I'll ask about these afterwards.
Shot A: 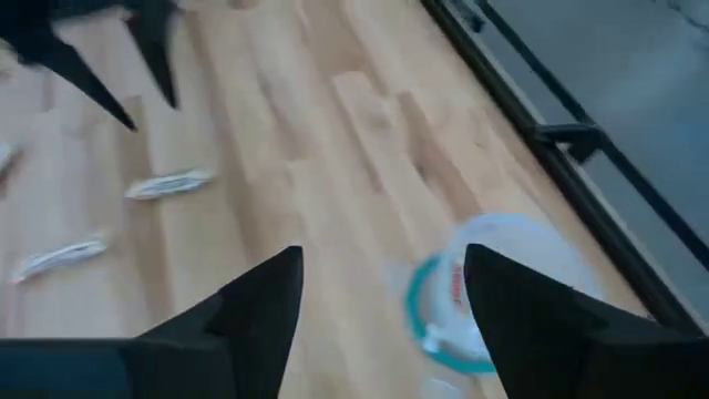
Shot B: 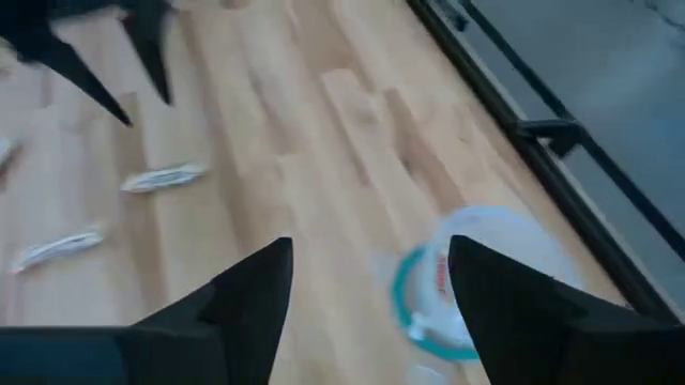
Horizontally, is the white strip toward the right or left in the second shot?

left

